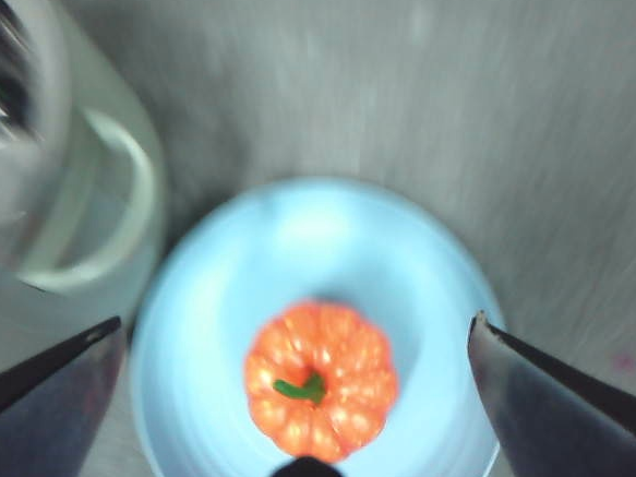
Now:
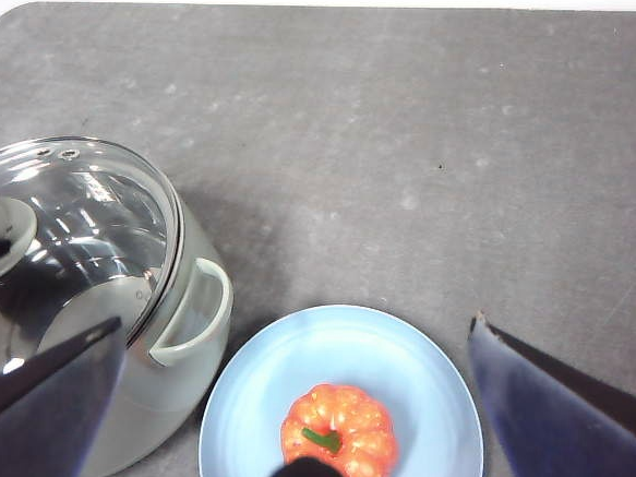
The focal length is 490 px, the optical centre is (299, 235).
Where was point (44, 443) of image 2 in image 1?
on the gripper
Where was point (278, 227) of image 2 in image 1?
[232, 64]
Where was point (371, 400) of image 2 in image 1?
[367, 326]
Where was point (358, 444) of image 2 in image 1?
[349, 391]
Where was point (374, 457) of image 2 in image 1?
[371, 408]
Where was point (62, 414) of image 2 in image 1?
on the gripper
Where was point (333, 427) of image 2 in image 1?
[315, 366]
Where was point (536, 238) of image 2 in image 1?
[593, 85]
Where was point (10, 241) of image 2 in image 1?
out of view
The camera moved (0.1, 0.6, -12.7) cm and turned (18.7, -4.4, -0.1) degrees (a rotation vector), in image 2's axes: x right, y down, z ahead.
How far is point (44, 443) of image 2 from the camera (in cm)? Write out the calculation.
In image 1: it moves with the camera, so can't triangulate
Depth by eye ≈ 9.3 cm
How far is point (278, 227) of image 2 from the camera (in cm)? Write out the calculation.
In image 1: (232, 64)
Lens distortion: small
Without the rotation = (232, 64) rotated by (-18.7, 4.4, 0.1) degrees = (273, 231)
Parallax in x = 273 − 278 = -5 px, too small to triangulate
Depth by eye ≈ 49.9 cm
